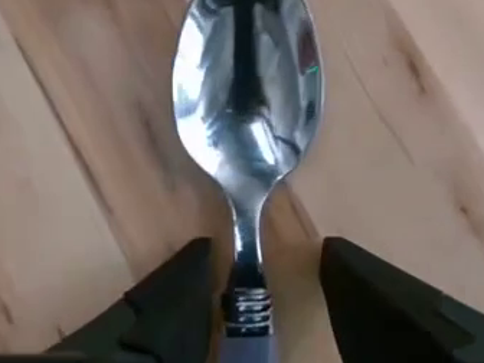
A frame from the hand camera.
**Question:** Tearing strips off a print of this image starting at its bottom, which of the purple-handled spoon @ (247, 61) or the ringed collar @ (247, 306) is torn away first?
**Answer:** The ringed collar.

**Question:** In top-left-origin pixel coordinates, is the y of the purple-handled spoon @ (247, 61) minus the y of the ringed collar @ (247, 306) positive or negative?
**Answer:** Negative.

